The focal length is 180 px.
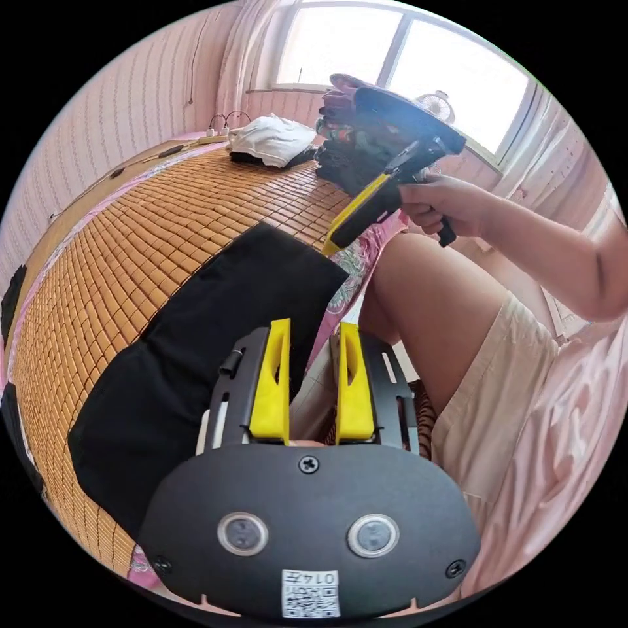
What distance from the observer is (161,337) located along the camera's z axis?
21.6 centimetres

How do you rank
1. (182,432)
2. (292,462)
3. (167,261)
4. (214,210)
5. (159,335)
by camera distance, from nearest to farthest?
(292,462), (182,432), (159,335), (167,261), (214,210)

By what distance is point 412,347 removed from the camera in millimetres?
309

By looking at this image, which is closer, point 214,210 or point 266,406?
point 266,406

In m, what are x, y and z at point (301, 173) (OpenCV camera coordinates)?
(-0.051, -0.527, 0.533)

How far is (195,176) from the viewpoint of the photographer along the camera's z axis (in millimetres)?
460

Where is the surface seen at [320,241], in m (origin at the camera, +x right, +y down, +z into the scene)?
(0.010, -0.173, 0.379)

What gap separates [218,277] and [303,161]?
25.93 inches

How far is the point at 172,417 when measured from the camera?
0.176 metres

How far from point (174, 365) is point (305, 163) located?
31.92 inches

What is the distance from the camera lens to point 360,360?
8.9cm

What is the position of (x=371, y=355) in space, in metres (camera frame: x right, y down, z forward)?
(0.029, 0.018, 0.093)

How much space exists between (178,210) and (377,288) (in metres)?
0.552

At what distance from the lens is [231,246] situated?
0.306 meters

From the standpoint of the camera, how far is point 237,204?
15.38 inches

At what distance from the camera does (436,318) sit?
257mm

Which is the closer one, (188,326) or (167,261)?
(188,326)

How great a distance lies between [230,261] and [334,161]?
1.644ft

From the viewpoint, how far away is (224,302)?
256mm

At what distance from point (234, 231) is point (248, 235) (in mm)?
53

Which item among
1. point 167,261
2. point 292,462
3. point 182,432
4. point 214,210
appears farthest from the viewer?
point 214,210

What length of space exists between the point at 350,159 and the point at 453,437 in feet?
2.289

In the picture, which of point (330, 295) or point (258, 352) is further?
point (330, 295)
